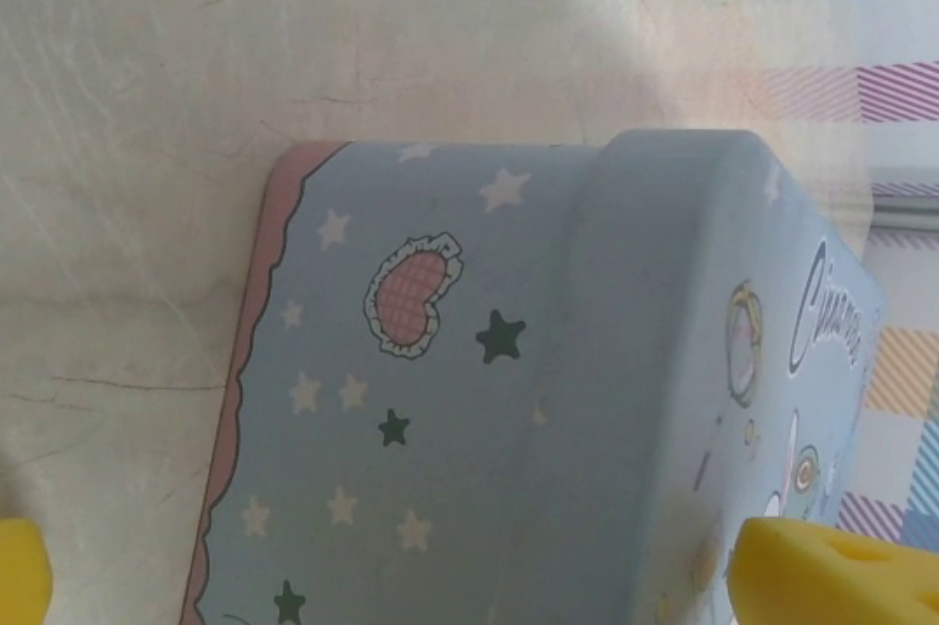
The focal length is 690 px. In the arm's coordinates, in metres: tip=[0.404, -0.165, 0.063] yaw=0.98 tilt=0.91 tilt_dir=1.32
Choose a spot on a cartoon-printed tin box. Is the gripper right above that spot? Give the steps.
Cartoon-printed tin box: pixel (529, 369)
Spot straight below the gripper: (388, 556)
Offset right in the picture ≈ 0.009 m
Offset up in the picture ≈ 0.028 m
Picture right, in the arm's axes = (cos(yaw), sin(yaw)) = (cos(0.98), sin(0.98)) = (0.557, 0.830)
Picture up, in the arm's axes = (-sin(yaw), cos(yaw)) = (-0.830, 0.557)
Move = offset right × picture right + offset up × picture up = 0.009 × (0.557, 0.830) + 0.028 × (-0.830, 0.557) = (-0.018, 0.023) m
New position = tip + move = (0.404, -0.165) + (-0.018, 0.023) = (0.386, -0.142) m
Distance to move = √((-0.018)² + 0.023²) = 0.029 m
Lined up (within 0.02 m)? 0.029 ≥ 0.02, so no
